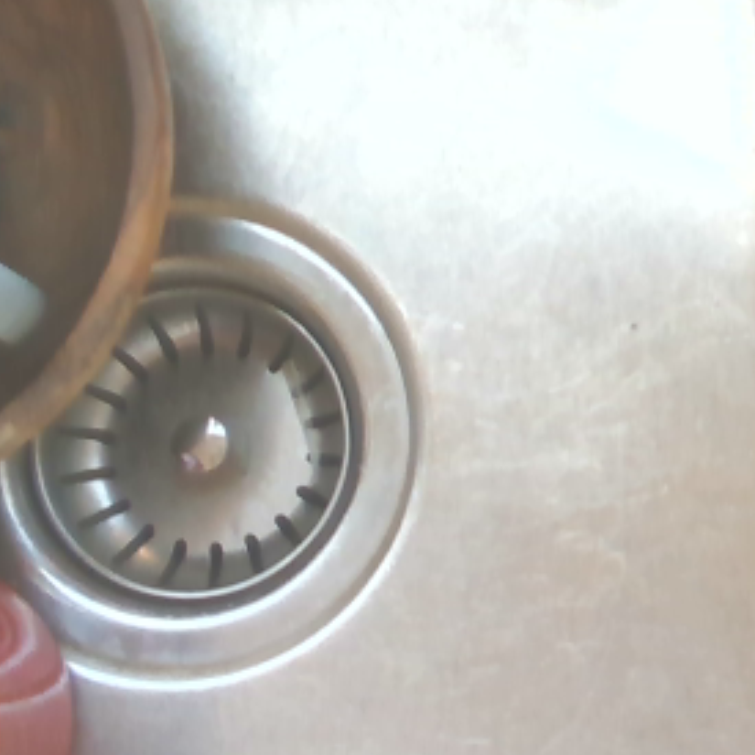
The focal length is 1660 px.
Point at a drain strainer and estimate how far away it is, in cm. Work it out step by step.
Position in the image: (193, 473)
Endpoints: (113, 581), (301, 327)
Size in the image = sqrt((301 - 113)^2 + (581 - 327)^2) = 316 px
Real size ≈ 7.5 cm
Distance from the camera = focal length * real size / size in the image = 1660 * 7.5 / 316 = 39.4 cm
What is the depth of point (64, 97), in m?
0.382
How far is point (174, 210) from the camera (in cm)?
40.4
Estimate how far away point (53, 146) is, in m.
0.386
